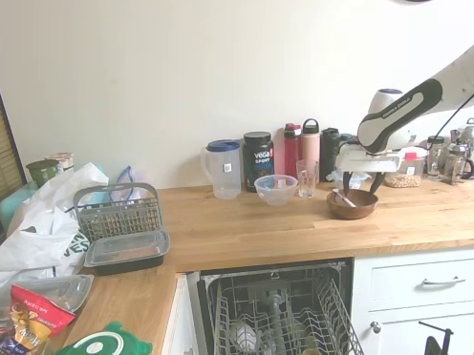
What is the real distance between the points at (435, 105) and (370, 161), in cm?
34.4
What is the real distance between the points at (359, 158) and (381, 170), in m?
0.089
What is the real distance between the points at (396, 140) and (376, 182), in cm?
26.5
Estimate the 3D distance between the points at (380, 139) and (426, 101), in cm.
14.7
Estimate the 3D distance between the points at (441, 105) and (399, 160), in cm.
35.0
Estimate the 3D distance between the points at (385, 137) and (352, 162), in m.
0.215
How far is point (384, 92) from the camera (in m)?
1.011
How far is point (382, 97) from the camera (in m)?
1.010
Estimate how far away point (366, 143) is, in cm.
96.1
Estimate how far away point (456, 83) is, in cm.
77.4
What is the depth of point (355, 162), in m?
1.135
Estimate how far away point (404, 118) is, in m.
0.861
